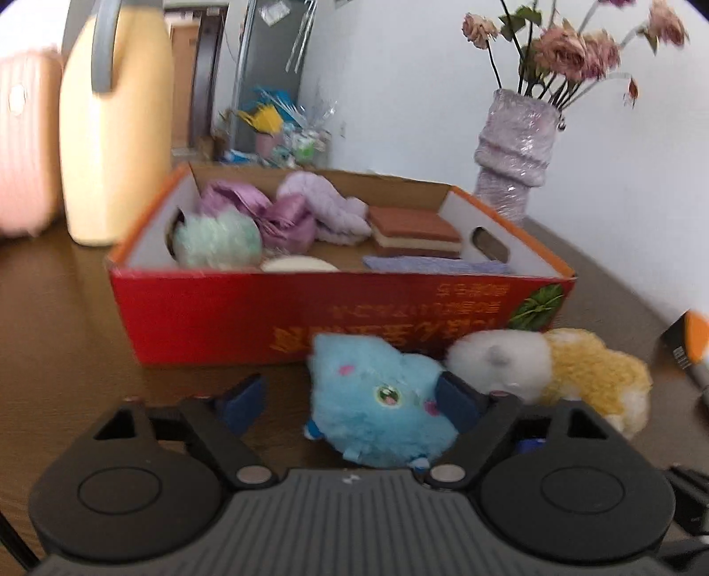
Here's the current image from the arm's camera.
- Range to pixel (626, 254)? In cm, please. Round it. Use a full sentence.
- The camera sees pixel (626, 254) at a depth of 47 cm.
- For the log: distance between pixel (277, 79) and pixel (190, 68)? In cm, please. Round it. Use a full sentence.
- The distance of pixel (277, 79) from pixel (190, 68) is about 217 cm.
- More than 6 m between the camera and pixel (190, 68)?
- No
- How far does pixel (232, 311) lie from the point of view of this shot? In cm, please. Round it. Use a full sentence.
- The camera sees pixel (232, 311) at a depth of 16 cm.
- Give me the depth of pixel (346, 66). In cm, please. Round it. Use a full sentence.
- The estimated depth of pixel (346, 66) from the camera is 155 cm.
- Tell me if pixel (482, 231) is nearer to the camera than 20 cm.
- No
